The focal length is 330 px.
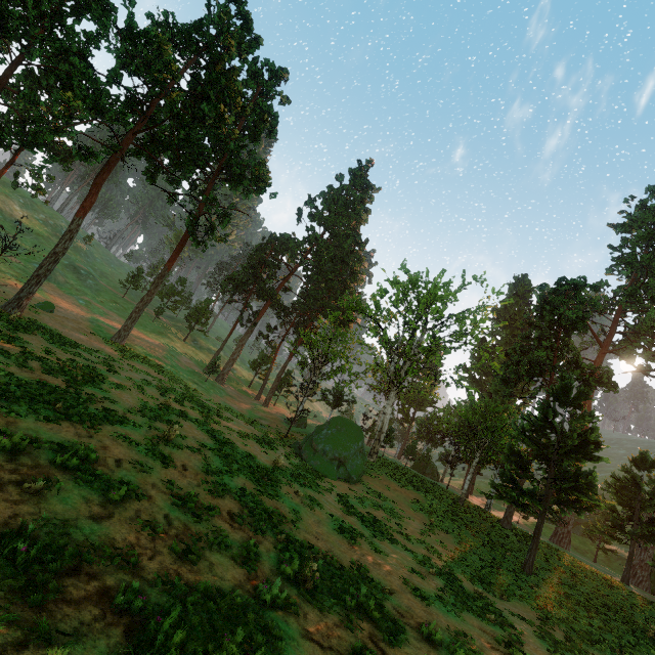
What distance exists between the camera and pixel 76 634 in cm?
489

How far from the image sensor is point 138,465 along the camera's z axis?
11.6 meters

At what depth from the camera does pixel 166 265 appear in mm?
35031

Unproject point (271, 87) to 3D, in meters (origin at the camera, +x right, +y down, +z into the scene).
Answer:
(-6.33, -27.23, 37.16)

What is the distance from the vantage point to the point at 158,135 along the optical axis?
3209 cm

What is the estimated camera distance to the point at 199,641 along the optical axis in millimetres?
6031

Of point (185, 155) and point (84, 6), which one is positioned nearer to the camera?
point (84, 6)

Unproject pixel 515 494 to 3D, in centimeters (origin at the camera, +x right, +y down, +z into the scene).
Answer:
(1192, 1062, 2078)

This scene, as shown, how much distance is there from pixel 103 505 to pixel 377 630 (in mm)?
8490

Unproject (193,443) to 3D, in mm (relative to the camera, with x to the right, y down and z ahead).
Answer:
(-6824, 5935, 16734)

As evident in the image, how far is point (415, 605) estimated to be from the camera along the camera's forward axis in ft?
40.7

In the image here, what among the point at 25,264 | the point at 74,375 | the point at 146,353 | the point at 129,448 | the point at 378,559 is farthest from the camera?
the point at 25,264

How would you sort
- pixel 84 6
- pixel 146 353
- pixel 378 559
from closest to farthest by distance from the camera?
pixel 378 559
pixel 84 6
pixel 146 353

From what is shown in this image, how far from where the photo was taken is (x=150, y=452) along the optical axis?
42.0 feet

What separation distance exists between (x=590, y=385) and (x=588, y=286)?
10.2 meters

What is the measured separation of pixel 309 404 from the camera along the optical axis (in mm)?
79250

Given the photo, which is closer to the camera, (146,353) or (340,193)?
(146,353)

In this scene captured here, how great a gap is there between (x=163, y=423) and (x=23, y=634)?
13755mm

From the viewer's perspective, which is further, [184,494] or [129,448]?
[129,448]

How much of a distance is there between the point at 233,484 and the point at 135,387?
1120cm

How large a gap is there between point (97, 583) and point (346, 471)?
24.0 m

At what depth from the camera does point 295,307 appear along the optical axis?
56.4 m

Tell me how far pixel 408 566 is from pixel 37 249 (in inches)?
2489
